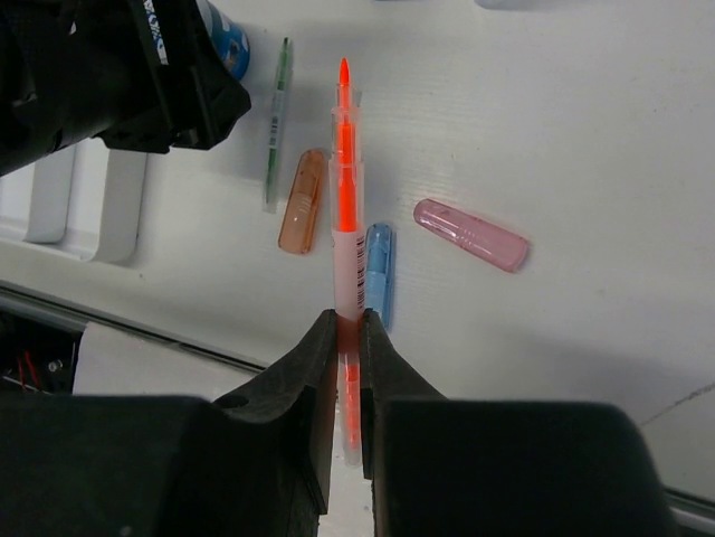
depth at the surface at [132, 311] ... 42 centimetres
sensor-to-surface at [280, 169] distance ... 37 centimetres
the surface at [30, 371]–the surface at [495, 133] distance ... 51 centimetres
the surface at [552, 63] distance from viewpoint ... 30 centimetres
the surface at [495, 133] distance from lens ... 32 centimetres
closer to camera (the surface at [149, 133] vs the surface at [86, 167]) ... The surface at [149, 133]
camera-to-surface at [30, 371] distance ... 45 centimetres
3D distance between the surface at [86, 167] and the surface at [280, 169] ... 21 centimetres
